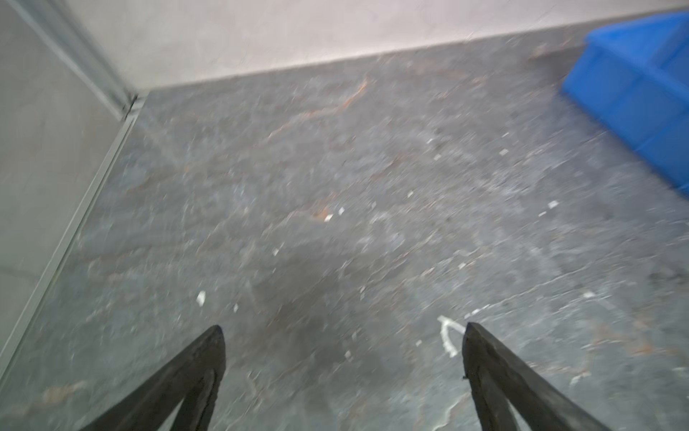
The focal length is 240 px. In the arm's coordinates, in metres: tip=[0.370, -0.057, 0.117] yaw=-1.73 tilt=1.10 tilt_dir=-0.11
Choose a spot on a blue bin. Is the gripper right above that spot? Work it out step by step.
Blue bin: at (628, 79)
Spot straight below the gripper: (355, 369)
Offset right in the image ≈ 0.289 m
Offset up in the image ≈ 0.222 m
Image right, in the arm's axes = (cos(yaw), sin(yaw)) = (cos(-1.73), sin(-1.73)) = (-0.159, -0.987)
Image up, in the arm's axes = (-sin(yaw), cos(yaw)) = (0.987, -0.159)
Move = offset right × image right + offset up × image up = 0.289 × (-0.159, -0.987) + 0.222 × (0.987, -0.159) = (0.173, -0.321) m
Target = tip + move = (0.370, -0.057) + (0.173, -0.321) = (0.543, -0.378) m
Length of the move = √(0.173² + (-0.321)²) = 0.365 m
Lined up (within 0.02 m)? 0.365 ≥ 0.02, so no
